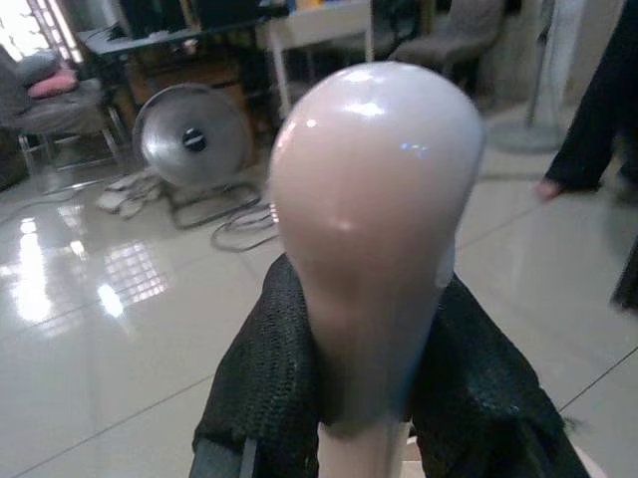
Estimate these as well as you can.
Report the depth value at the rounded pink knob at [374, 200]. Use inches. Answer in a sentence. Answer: The picture puts the rounded pink knob at [374, 200] at a depth of 2.5 inches.
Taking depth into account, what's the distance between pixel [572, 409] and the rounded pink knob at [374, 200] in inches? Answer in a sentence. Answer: Pixel [572, 409] and the rounded pink knob at [374, 200] are 36.7 inches apart.
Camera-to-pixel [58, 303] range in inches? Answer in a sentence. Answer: Along the camera's viewing axis, pixel [58, 303] is 47.9 inches out.
